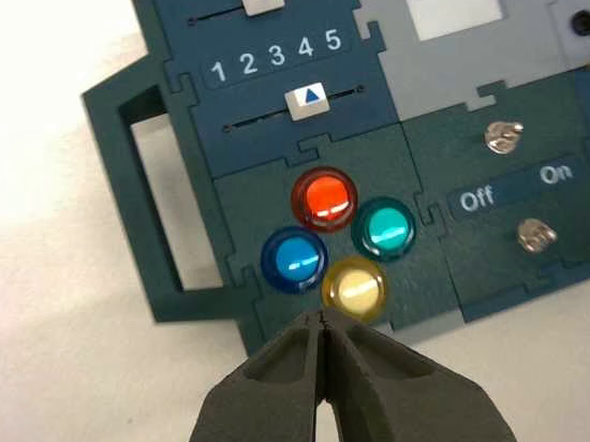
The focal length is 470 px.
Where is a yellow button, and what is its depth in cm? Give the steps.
Pixel: (357, 288)
Edge pixels: (327, 273), (385, 300)
Size in the image = √((385 - 327)² + (300 - 273)²) = 64 px
Physical size ≈ 3.1 cm
Depth = focal length · physical size / size in the image = 470 · 3.1 / 64 = 22.8 cm
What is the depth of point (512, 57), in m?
0.235
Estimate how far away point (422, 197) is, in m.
0.228
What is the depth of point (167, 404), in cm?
30.5
